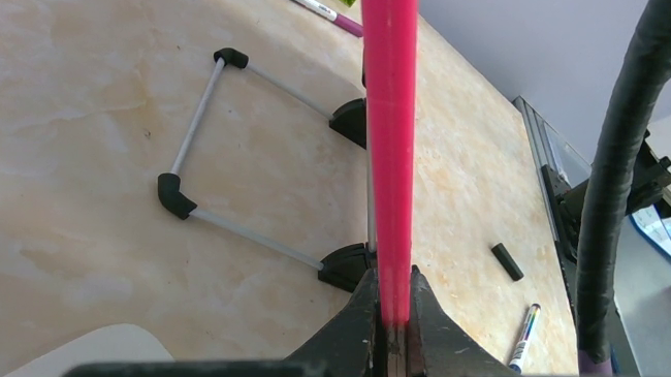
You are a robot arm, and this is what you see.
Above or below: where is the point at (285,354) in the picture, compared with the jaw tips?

In the picture, the point at (285,354) is below the jaw tips.

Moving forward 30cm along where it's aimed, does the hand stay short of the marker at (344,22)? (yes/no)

yes

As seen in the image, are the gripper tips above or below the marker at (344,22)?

In the image, the gripper tips are below the marker at (344,22).

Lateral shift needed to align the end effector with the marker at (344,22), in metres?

Approximately 0.057m to the left.

